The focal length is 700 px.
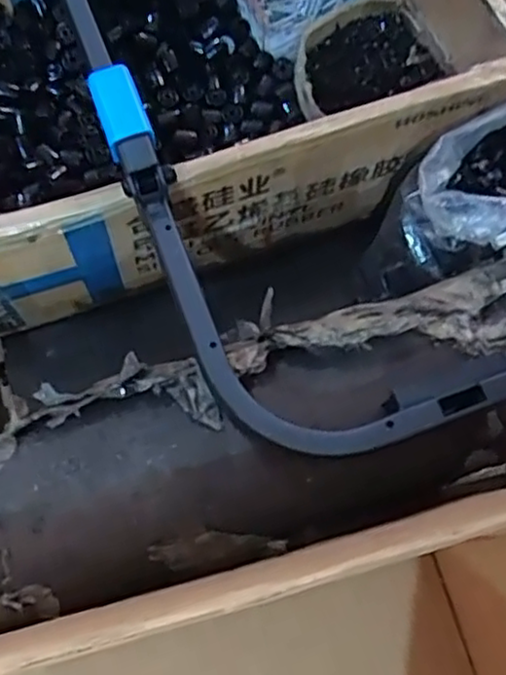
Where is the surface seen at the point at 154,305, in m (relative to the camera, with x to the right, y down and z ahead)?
(-0.096, -0.032, 0.671)

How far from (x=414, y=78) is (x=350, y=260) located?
184 mm

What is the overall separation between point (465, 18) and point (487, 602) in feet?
1.44

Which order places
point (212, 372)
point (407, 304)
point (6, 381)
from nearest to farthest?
point (212, 372)
point (407, 304)
point (6, 381)

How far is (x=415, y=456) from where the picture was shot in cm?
42.7

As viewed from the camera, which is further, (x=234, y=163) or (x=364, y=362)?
(x=234, y=163)

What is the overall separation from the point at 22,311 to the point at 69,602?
10.33 inches

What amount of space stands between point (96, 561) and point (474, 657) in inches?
11.52

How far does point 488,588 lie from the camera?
44.7cm

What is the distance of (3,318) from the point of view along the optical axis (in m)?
0.58

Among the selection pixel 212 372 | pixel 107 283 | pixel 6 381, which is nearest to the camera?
pixel 212 372

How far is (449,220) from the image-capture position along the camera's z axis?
50.7cm

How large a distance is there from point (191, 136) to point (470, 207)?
269 mm

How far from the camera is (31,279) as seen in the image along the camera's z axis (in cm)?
53.1

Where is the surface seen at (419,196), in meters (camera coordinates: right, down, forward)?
(0.121, -0.103, 0.509)

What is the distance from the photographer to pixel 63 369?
0.70 metres

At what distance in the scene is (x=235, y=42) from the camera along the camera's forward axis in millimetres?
677

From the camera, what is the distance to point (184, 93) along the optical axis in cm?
65.9

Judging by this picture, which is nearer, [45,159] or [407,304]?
[407,304]

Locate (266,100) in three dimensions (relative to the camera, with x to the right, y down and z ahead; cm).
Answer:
(1.3, -22.9, 65.8)

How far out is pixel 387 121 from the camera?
51.1 centimetres

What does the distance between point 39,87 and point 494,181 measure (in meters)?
0.42

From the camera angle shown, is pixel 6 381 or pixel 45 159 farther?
pixel 6 381
